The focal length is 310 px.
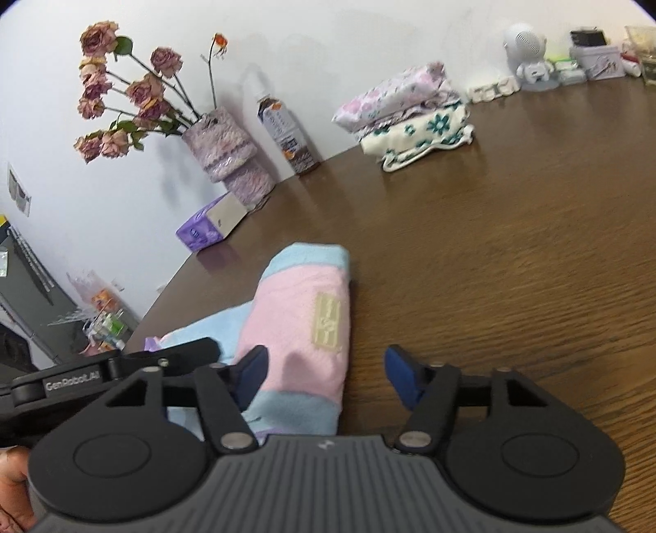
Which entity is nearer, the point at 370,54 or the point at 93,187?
the point at 370,54

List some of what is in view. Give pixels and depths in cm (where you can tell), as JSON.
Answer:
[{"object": "thick pink band", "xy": [299, 328]}, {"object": "drink bottle", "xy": [287, 131], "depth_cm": 59.3}, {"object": "purple tissue box", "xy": [209, 226], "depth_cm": 57.8}]

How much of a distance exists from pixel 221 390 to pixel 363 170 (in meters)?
0.450

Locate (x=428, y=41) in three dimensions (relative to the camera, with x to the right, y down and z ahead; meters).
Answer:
(0.196, -0.458, 0.441)

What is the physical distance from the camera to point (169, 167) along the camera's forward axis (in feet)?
2.706

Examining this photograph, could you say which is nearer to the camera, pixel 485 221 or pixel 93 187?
pixel 485 221

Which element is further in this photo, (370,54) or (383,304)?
(370,54)

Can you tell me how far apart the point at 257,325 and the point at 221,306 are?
0.571 ft

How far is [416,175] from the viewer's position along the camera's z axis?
35.6 centimetres

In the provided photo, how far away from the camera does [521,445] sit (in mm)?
47

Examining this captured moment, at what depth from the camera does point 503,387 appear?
0.071 meters

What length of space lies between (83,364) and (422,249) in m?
0.250

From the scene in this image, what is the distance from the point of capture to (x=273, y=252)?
408mm

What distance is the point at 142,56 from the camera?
0.562m

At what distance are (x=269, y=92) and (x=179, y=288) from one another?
1.550 feet

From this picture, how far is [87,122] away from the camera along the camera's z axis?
2.448ft

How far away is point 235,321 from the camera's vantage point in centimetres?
29.8

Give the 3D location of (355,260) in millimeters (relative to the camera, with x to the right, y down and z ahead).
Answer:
(26, -15, 287)
